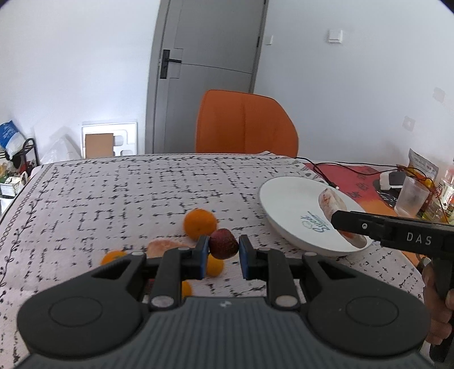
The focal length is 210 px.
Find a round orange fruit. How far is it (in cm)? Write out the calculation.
Pixel: (199, 222)
Edges: (185, 232), (213, 214)
Size in the image = sqrt((213 - 185)**2 + (232 - 214)**2) = 33 px
Real size ~ 4.2 cm
Depth = focal length * real size / size in the image = 210 * 4.2 / 33 = 26.7 cm
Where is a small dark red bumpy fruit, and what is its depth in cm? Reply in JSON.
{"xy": [223, 242], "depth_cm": 13.9}
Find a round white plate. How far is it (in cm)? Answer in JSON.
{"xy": [289, 200], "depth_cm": 37.0}
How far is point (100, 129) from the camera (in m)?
1.399
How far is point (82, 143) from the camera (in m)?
1.364
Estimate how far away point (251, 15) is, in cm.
134.2
